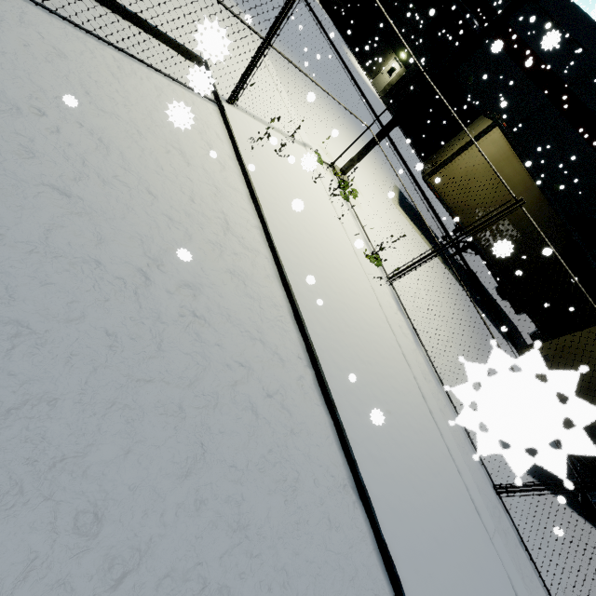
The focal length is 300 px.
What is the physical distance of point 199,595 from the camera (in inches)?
86.9

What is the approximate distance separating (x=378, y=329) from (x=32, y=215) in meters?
5.09

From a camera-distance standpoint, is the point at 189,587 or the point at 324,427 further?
the point at 324,427

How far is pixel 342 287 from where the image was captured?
5488 millimetres

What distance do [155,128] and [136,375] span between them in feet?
12.0

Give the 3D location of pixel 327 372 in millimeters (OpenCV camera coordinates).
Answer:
(403, 1017, 4094)

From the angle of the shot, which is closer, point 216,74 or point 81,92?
point 81,92

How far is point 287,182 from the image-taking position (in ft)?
19.7

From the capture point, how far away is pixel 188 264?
3.57 metres

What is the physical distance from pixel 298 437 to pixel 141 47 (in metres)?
6.70

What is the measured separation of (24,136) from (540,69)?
89.6ft

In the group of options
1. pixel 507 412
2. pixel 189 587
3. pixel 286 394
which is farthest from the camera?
pixel 286 394

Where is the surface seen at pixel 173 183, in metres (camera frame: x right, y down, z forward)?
(-1.69, -1.55, 4.05)

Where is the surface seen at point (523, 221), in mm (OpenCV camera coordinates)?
(8383, -2852, 11062)

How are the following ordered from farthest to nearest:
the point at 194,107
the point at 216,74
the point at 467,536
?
the point at 216,74 → the point at 194,107 → the point at 467,536

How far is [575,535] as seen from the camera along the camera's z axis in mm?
8211

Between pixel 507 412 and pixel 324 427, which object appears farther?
pixel 324 427

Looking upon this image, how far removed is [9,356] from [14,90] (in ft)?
9.65

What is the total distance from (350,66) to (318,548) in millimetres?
27298

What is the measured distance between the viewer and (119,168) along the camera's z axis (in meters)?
3.57

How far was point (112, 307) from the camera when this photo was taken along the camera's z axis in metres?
2.76

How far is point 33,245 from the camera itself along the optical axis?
2570 mm

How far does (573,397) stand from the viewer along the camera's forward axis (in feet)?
1.36
